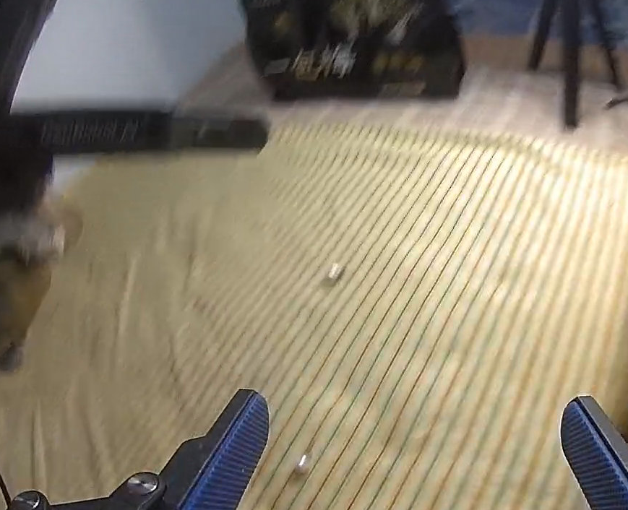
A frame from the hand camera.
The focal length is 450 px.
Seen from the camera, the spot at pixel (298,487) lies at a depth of 21 centimeters.
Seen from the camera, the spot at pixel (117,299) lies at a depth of 36 centimeters.
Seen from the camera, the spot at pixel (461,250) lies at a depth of 28 centimeters.
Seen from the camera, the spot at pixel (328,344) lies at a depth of 27 centimeters.
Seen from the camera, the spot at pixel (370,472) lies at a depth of 21 centimeters.
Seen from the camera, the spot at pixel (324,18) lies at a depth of 43 centimeters.
